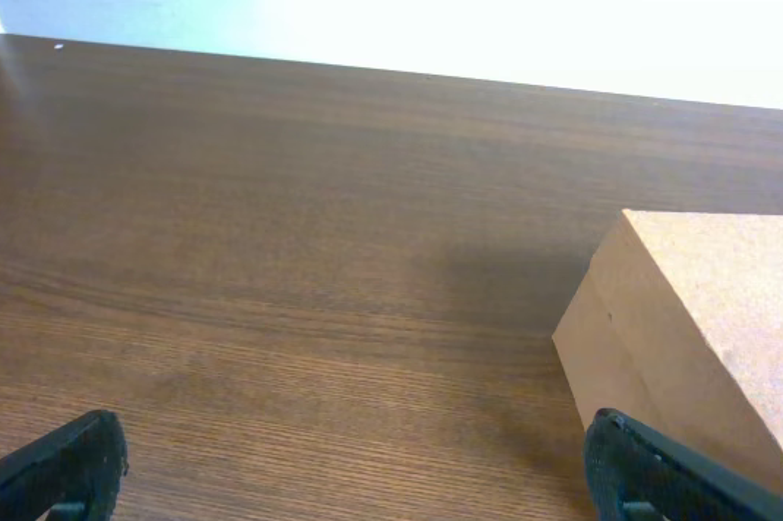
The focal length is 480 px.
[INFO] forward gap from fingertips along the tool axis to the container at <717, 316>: 7.9 cm
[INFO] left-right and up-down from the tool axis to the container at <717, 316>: 13.4 cm right, 2.2 cm down
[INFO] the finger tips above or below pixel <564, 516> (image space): above
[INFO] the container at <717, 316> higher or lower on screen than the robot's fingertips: higher
